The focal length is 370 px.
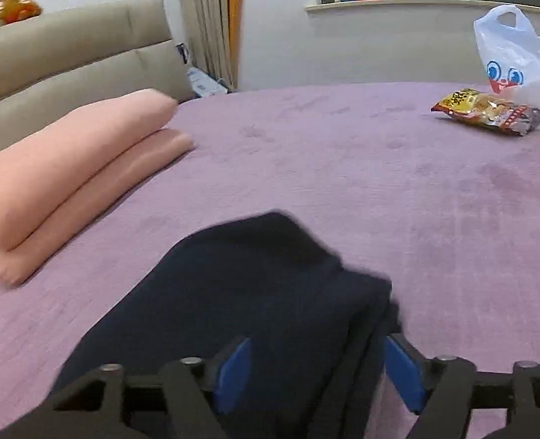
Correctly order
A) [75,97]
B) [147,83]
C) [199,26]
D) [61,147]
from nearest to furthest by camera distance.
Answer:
1. [61,147]
2. [75,97]
3. [147,83]
4. [199,26]

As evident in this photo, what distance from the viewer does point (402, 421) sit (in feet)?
0.763

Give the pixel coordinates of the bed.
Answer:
(488, 224)

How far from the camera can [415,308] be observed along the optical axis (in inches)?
13.20

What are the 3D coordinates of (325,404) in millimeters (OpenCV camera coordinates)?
(33, 118, 212)

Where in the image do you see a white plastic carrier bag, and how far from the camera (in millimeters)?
[536, 65], 835 millimeters

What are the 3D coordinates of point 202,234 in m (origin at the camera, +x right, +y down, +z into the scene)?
(-0.065, 0.013, 0.349)

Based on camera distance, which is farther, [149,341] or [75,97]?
[75,97]

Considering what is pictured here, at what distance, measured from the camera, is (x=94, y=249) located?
583 millimetres

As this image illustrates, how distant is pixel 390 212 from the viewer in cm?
50.3

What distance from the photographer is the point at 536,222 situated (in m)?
0.405

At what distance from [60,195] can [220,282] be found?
1.658ft

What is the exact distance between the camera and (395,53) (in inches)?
72.17

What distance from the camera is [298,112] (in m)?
1.094

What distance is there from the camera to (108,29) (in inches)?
53.58

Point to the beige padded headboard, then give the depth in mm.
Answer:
(32, 54), 1037 mm

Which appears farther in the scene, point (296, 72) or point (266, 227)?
point (296, 72)

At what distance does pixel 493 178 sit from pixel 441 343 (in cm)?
37.9

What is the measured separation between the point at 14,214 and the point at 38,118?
2.419 ft

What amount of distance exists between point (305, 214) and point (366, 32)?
68.59 inches
